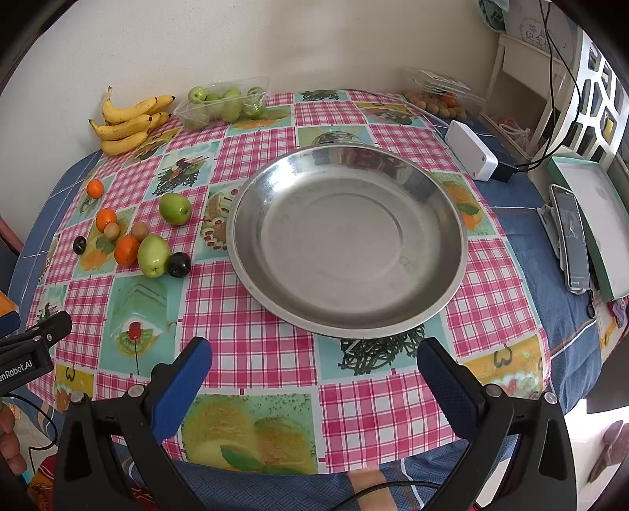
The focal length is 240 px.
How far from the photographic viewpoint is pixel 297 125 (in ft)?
1.153

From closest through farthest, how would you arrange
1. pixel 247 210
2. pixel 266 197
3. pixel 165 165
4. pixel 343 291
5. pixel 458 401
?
pixel 458 401 < pixel 343 291 < pixel 247 210 < pixel 266 197 < pixel 165 165

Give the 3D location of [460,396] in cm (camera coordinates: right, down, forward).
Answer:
(5.0, 4.3, 6.2)

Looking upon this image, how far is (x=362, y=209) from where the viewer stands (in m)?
0.259

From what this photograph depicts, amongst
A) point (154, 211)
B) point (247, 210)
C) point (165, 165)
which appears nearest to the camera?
point (247, 210)

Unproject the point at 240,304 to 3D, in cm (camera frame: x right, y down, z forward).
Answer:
(-6.6, 3.1, 21.0)

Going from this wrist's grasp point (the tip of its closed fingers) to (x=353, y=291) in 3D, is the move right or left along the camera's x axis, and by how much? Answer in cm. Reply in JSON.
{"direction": "right", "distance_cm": 3.5}

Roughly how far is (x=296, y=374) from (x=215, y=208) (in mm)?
211

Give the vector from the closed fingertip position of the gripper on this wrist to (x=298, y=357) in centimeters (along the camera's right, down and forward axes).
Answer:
(-1.3, 3.4, 5.7)

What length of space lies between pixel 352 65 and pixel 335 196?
0.405 m

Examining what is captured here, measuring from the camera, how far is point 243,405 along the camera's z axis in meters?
0.164

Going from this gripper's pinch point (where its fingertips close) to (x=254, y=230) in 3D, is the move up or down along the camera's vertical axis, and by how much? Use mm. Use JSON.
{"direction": "up", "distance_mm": 77}

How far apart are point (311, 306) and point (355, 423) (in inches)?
4.15

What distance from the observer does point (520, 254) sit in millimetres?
225

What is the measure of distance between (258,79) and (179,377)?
1.889 feet

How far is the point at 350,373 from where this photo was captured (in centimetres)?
17.7

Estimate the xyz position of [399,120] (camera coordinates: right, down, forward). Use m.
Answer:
(0.158, -0.274, 0.360)

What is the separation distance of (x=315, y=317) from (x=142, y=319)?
0.595 feet

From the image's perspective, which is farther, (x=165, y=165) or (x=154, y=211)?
(x=165, y=165)

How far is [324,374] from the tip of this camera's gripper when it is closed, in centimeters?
6.7

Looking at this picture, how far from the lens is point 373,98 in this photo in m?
0.420

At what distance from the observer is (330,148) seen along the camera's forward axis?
268 mm

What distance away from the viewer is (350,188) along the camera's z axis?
0.899ft

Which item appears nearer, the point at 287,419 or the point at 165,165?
the point at 287,419

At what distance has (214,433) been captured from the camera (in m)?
0.151

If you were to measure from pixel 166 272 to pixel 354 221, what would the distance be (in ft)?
0.694

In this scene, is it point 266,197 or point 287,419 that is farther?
point 266,197
